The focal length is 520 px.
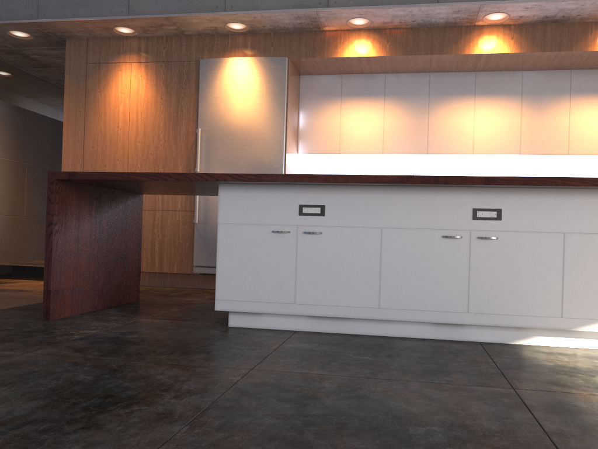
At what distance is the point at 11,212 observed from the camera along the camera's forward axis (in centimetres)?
654

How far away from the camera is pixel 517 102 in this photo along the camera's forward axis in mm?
5531

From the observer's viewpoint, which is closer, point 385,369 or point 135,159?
point 385,369

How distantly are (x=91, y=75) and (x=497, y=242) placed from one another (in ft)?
15.9

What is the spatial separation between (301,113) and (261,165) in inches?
37.8

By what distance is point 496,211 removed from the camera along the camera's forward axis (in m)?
3.00

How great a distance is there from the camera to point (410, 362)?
2490 millimetres

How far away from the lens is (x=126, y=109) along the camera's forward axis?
5.66m

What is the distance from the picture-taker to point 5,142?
6401 mm

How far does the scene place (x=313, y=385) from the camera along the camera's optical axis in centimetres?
206

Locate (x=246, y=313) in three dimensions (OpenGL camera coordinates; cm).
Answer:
(-48, -50, -330)

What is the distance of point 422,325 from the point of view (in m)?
3.12

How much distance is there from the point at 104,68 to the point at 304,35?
2.26m

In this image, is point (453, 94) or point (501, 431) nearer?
point (501, 431)

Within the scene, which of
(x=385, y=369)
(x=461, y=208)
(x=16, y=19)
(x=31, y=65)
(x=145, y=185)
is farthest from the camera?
(x=31, y=65)

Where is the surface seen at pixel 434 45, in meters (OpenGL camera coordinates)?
(1.12, 1.89, -5.14)

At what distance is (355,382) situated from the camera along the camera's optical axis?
2.13m

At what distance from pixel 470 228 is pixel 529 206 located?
350 mm

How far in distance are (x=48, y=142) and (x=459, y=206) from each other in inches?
247

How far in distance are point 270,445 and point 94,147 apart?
5112 millimetres

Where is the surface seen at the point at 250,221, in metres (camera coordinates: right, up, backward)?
(-0.44, 0.09, -3.24)

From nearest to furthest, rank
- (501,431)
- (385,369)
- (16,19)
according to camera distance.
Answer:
1. (501,431)
2. (385,369)
3. (16,19)

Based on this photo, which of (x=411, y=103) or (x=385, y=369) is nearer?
(x=385, y=369)
